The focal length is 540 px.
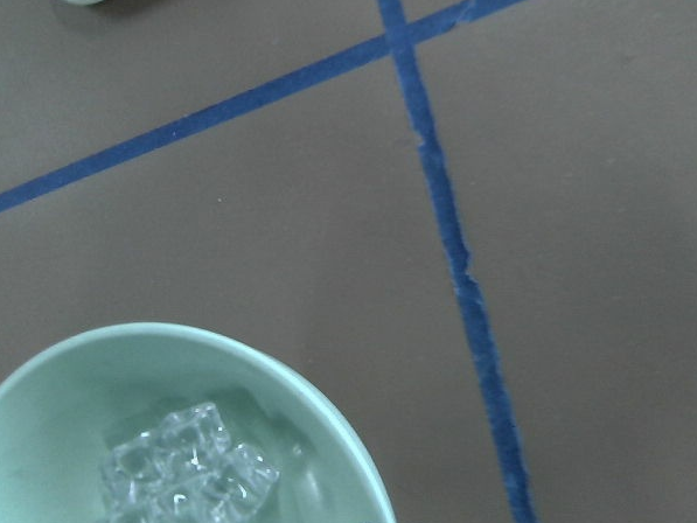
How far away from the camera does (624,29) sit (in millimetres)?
206

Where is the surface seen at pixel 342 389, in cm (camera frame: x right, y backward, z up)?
(-0.2, -22.9, -5.4)

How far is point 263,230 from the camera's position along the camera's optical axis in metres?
0.245

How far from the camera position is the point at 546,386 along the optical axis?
20.6 cm

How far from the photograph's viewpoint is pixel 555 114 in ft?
0.694

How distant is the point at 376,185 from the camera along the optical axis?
23.1cm

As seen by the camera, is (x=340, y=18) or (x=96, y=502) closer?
(x=96, y=502)

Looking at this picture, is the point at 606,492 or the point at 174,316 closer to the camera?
the point at 606,492

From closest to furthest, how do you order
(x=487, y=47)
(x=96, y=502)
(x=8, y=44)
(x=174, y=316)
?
1. (x=96, y=502)
2. (x=487, y=47)
3. (x=174, y=316)
4. (x=8, y=44)

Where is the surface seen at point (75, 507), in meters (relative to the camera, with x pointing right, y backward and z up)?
(-0.098, -0.193, -0.089)

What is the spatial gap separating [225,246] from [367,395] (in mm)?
93

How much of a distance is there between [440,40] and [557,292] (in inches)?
4.49

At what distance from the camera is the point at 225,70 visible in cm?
25.6

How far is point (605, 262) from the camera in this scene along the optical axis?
203 mm

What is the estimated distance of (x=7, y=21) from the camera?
0.298 meters

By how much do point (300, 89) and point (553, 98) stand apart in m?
0.108

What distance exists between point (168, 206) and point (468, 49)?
154 mm
